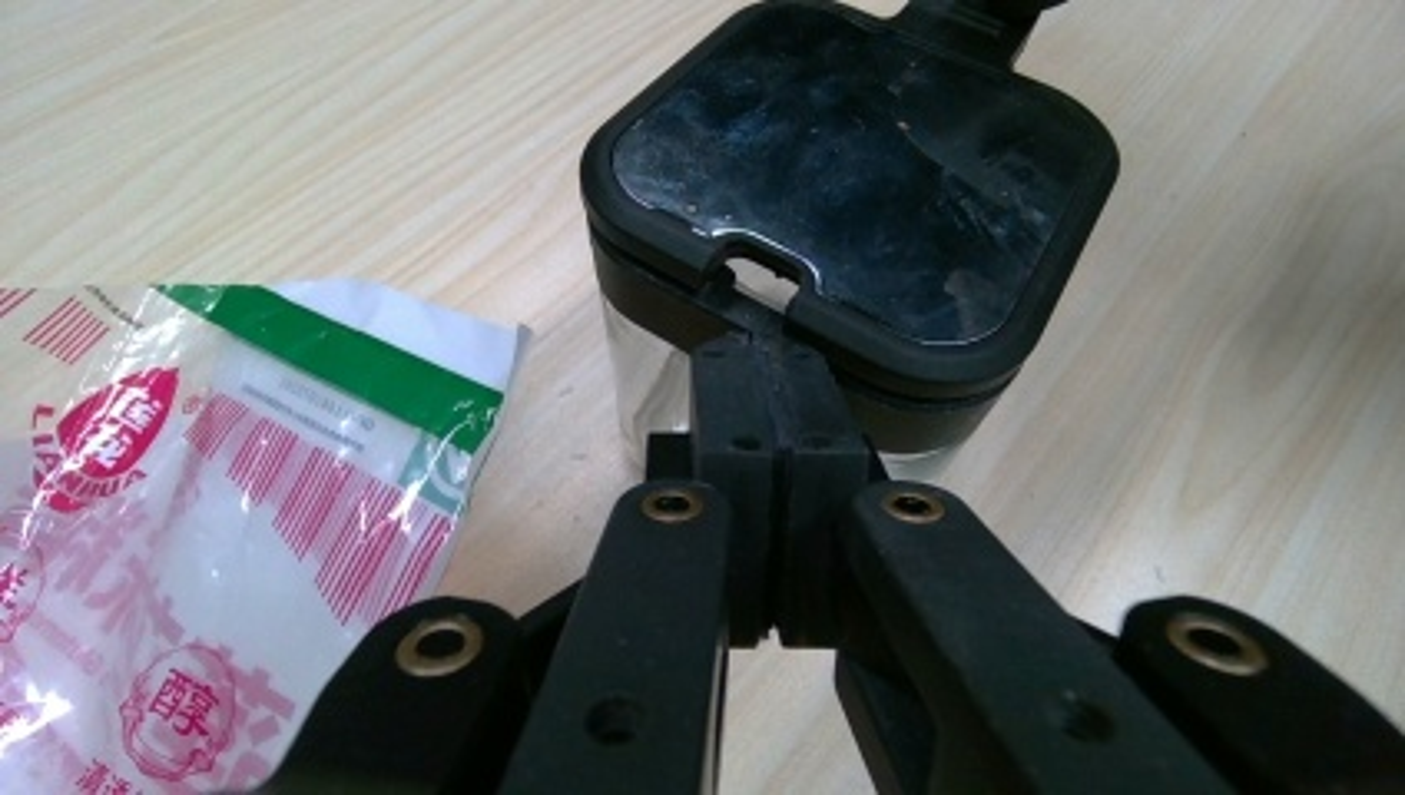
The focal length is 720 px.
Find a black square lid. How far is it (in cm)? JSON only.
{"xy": [849, 157], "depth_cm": 11.4}
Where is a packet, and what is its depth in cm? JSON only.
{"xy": [246, 425], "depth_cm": 12.7}
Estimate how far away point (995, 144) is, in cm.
11.7
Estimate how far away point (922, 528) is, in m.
0.072
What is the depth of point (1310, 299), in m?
0.219
